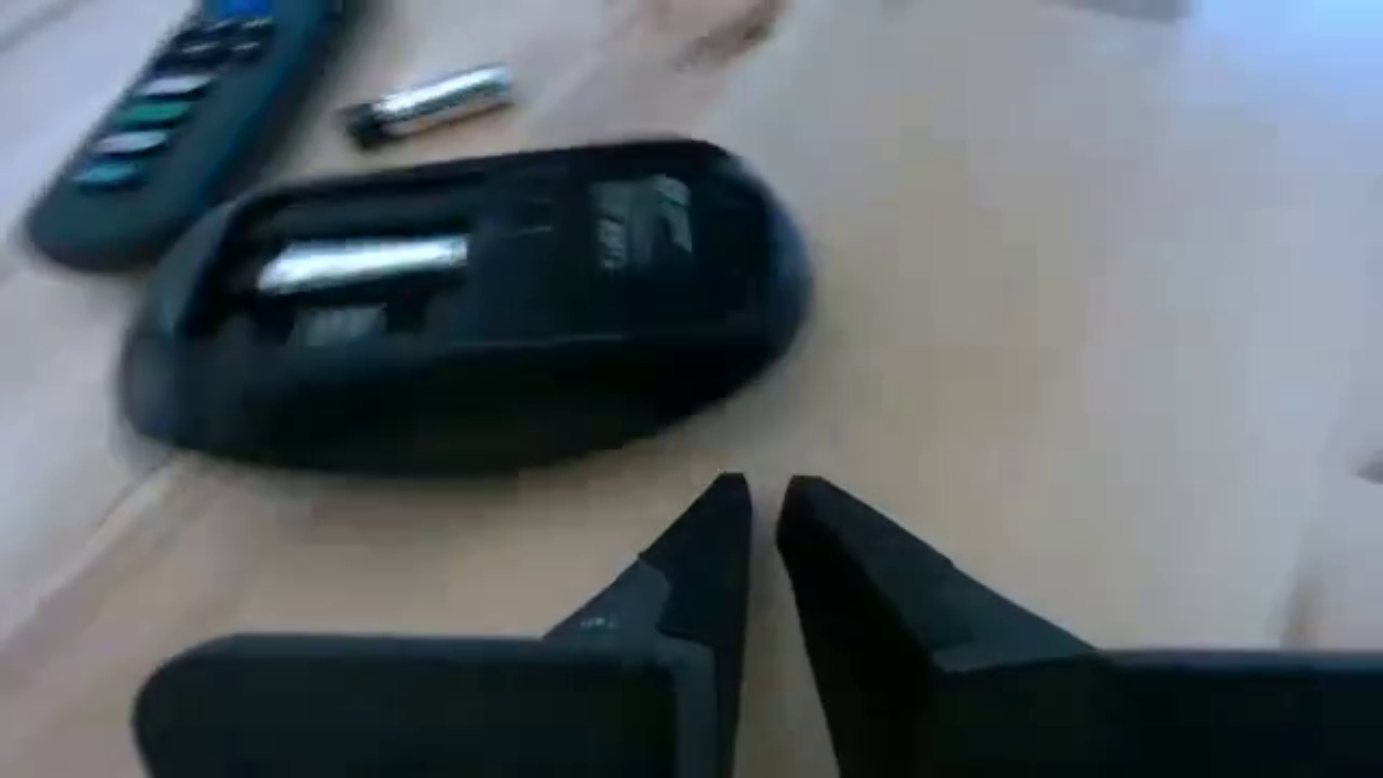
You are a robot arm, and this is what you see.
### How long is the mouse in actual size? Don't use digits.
eleven centimetres

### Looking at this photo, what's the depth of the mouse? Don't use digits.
eleven centimetres

